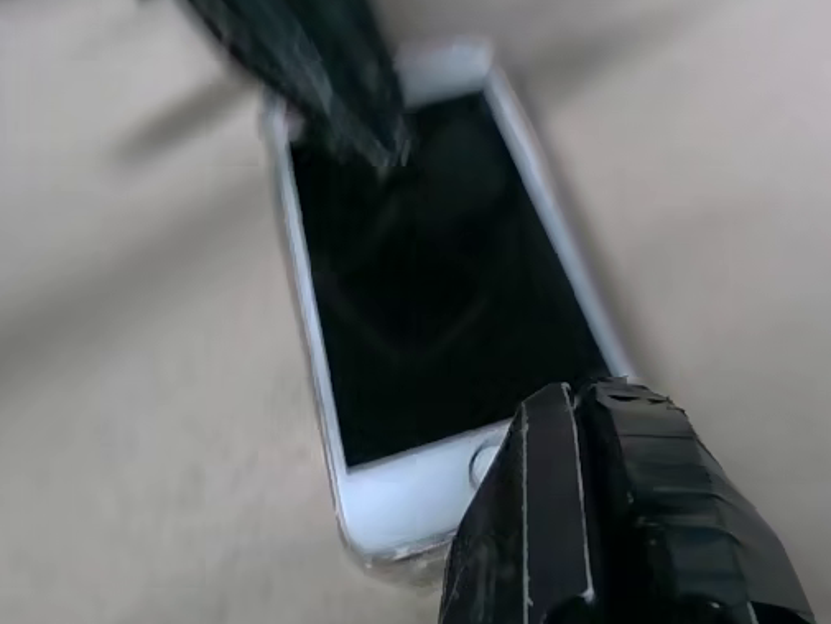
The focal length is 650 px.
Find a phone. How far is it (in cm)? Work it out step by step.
Pixel: (458, 330)
Opposite edges: (307, 345), (569, 237)
Span in pixels = sqrt((569 - 307)^2 + (345 - 237)^2) = 283 px
Real span: about 6.1 cm
Distance = focal length * real span / span in pixels = 650 * 6.1 / 283 = 14.0 cm
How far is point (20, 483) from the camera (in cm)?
13.0
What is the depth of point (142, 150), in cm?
16.5
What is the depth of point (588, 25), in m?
0.178
